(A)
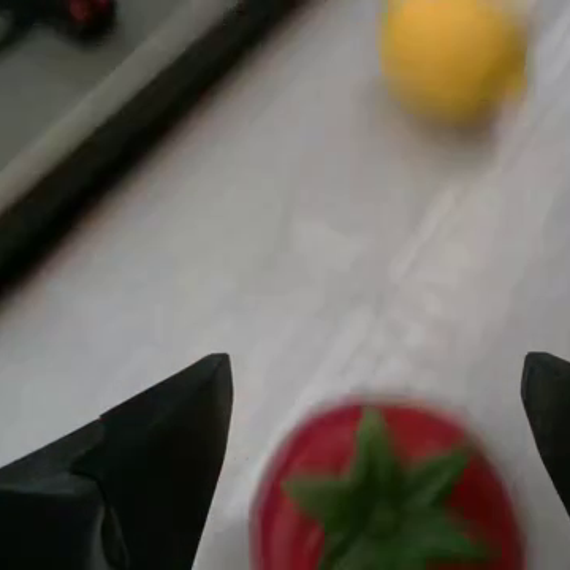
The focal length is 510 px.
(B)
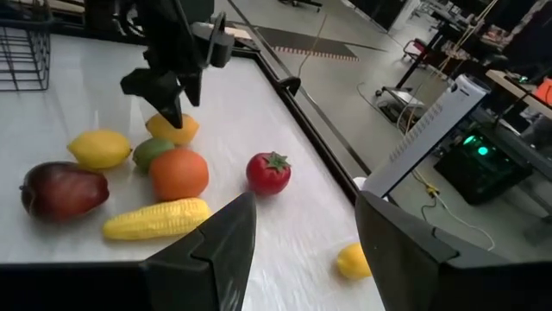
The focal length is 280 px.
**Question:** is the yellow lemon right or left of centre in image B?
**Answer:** left

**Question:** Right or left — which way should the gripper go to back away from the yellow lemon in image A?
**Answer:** left

